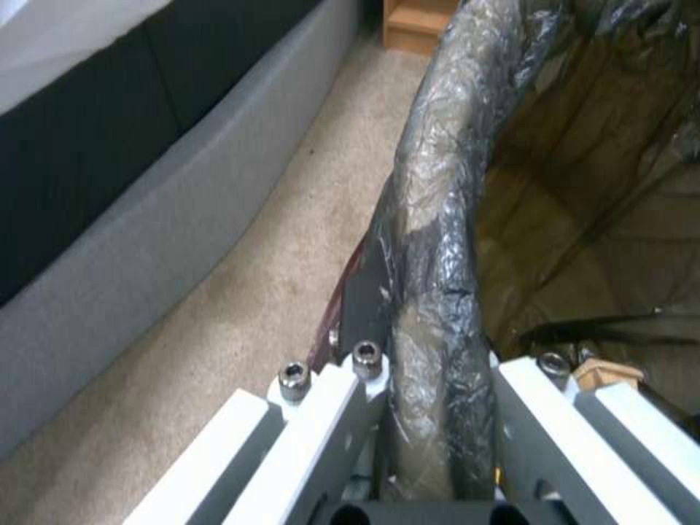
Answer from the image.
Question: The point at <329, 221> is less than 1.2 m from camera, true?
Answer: Yes

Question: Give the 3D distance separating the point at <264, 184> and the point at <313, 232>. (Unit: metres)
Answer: ~0.127 m

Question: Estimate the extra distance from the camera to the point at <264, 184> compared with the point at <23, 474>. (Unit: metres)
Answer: ~0.232 m

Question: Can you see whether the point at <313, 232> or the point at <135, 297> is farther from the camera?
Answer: The point at <313, 232>

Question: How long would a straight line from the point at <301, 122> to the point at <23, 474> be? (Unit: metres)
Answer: ~0.649 m

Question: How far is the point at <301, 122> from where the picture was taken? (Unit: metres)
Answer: ~0.803 m

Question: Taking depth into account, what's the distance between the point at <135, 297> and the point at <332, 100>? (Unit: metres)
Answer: ~0.598 m

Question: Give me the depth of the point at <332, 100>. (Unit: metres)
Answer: ~0.920 m

